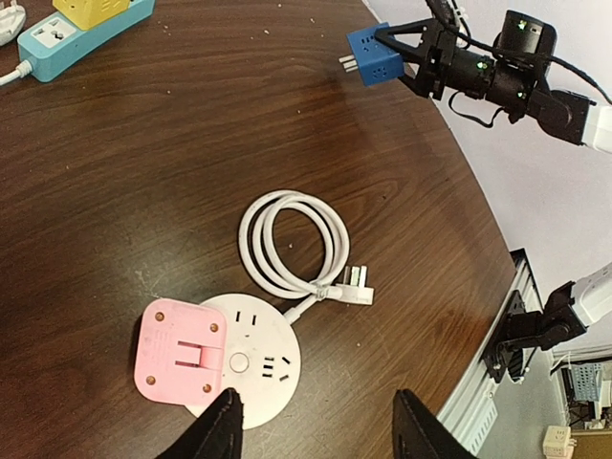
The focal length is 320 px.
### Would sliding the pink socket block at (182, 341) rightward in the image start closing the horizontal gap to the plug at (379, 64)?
yes

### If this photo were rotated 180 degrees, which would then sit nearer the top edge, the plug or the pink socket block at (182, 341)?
the pink socket block

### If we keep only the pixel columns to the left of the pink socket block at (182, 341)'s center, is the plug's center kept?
no

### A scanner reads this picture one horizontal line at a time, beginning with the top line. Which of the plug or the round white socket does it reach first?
the plug

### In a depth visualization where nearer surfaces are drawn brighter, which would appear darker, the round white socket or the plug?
the plug

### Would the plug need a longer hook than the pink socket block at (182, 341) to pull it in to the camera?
yes

